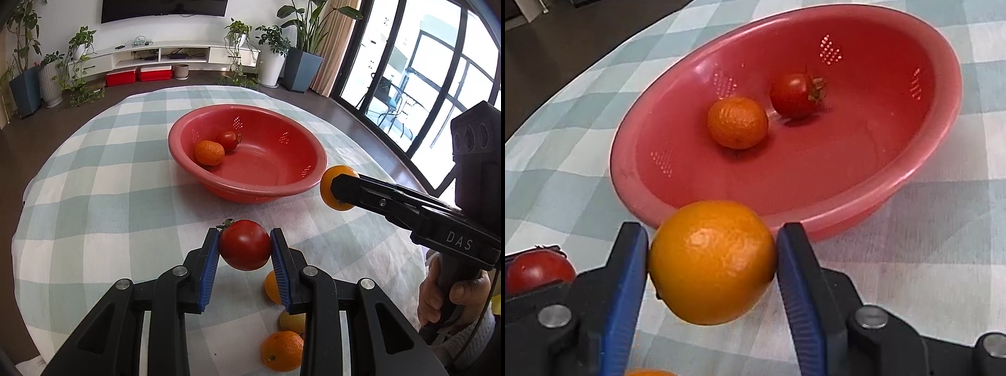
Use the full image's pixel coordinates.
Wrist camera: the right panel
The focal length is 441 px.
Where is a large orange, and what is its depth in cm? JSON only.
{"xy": [712, 261], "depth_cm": 10.9}
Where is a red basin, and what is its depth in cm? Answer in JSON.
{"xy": [852, 206], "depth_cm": 15.4}
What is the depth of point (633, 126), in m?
0.266
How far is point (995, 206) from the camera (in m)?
0.185
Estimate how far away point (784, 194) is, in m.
0.253
